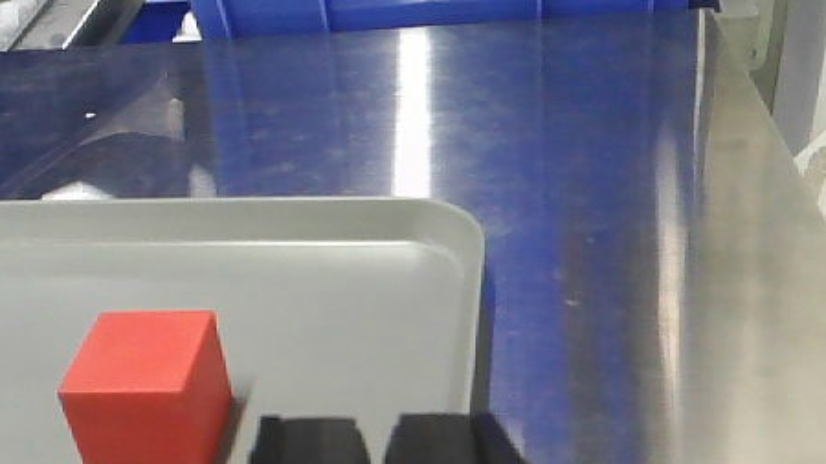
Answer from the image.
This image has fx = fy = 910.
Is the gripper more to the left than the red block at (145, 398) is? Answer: no
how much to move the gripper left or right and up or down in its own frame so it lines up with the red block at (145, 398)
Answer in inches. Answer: The in-plane displacement from the gripper axis to the red block at (145, 398) amounts to 2.4 in left and 2.4 in down.
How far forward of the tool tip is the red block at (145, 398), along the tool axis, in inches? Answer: The red block at (145, 398) lies ahead of the gripper tips, along the gripper axis, by 4.4 in.
